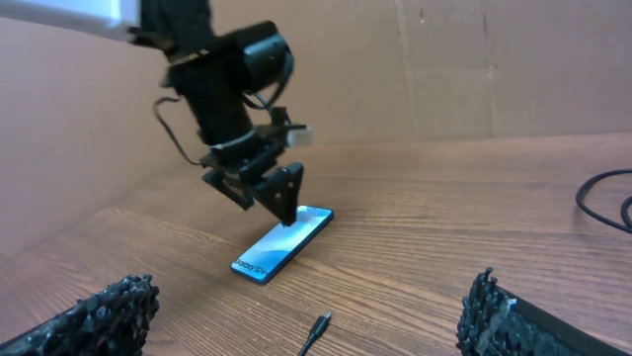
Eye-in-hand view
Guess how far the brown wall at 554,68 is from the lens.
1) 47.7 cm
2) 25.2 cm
1

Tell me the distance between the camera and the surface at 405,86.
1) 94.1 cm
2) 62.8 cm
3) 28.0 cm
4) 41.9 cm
2

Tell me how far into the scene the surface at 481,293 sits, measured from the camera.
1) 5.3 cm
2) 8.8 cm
2

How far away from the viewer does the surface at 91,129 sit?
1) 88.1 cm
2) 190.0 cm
1

